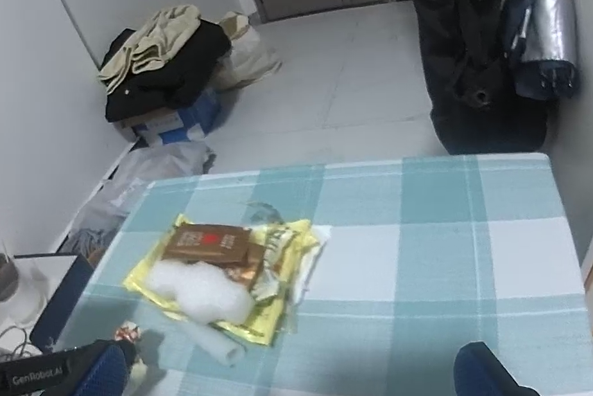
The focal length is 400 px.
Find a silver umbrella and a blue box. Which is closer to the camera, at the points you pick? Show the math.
Silver umbrella: at (540, 31), depth ~ 28.8 cm
Blue box: at (172, 124), depth ~ 141.8 cm
Compare the depths: 28.8 < 141.8
Closer to the camera: silver umbrella
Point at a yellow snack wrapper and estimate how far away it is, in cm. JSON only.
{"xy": [262, 324], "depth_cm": 27.1}
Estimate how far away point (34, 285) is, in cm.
86.0
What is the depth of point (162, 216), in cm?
41.7
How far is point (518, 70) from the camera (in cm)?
34.4
